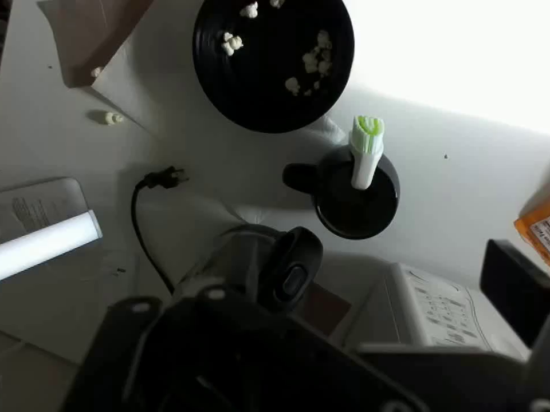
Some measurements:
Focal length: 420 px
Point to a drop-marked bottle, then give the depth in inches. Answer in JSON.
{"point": null, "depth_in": null}
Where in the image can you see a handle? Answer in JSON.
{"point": [364, 171]}
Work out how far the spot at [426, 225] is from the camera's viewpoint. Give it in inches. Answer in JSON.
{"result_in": 21.7}
